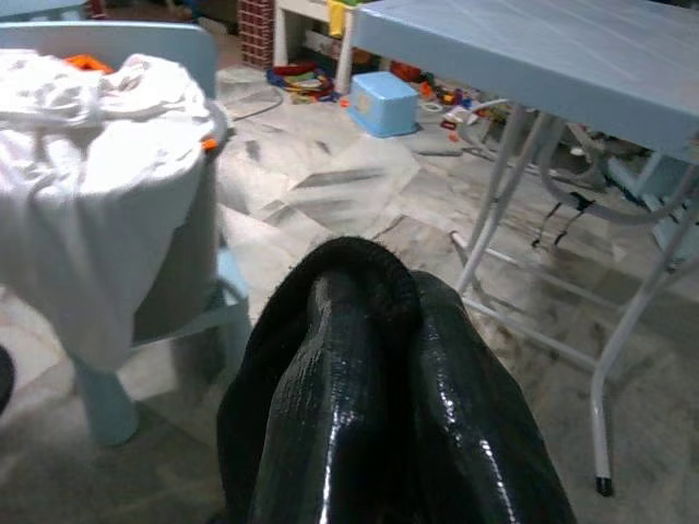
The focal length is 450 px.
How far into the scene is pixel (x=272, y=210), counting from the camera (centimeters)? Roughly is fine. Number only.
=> 140
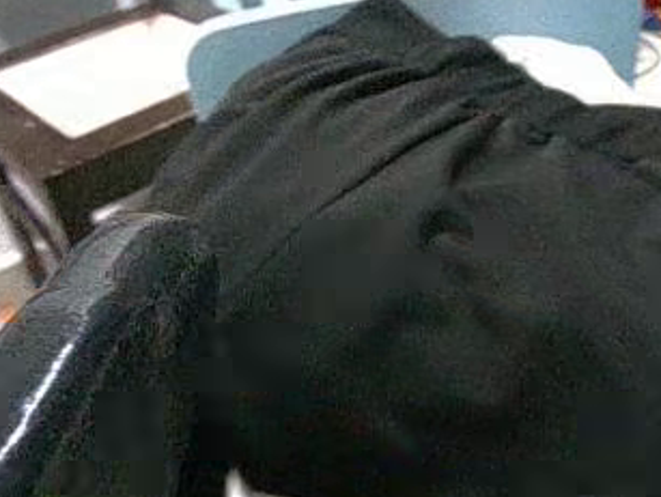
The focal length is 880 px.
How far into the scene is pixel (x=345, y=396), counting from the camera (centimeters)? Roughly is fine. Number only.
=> 38
